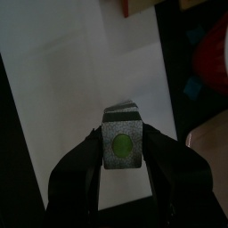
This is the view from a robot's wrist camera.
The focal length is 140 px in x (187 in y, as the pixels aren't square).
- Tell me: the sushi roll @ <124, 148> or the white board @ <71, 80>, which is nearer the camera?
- The sushi roll
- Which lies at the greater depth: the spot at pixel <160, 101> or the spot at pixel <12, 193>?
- The spot at pixel <12, 193>
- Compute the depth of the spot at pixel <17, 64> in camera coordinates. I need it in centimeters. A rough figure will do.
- 26 cm
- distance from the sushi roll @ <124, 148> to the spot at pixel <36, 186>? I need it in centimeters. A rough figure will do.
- 26 cm
